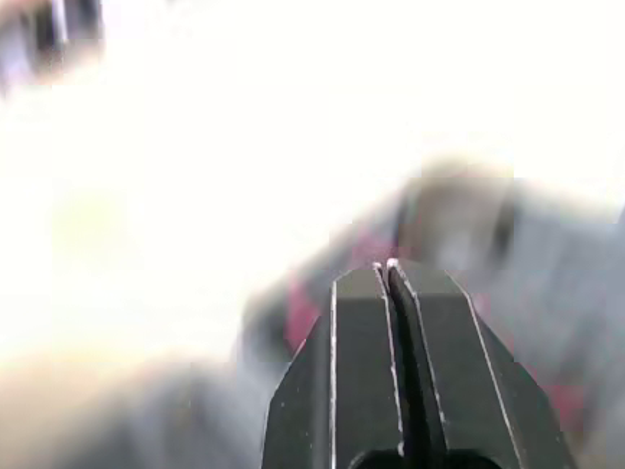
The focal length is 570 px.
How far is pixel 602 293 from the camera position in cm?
17.7

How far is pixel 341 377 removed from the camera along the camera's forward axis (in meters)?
0.065

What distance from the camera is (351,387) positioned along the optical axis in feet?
0.208

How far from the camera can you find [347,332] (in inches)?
2.78

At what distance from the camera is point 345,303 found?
0.248 feet

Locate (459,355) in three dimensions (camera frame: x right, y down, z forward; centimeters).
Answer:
(1.7, 1.4, 6.6)

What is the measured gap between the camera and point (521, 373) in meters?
0.066

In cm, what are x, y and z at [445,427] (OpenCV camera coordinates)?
(1.4, 2.0, 5.8)

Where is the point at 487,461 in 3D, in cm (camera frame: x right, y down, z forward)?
(1.7, 2.3, 5.6)

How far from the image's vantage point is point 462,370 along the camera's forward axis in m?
0.064

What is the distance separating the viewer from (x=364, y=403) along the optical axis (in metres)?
0.061

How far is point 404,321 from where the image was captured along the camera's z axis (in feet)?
0.243
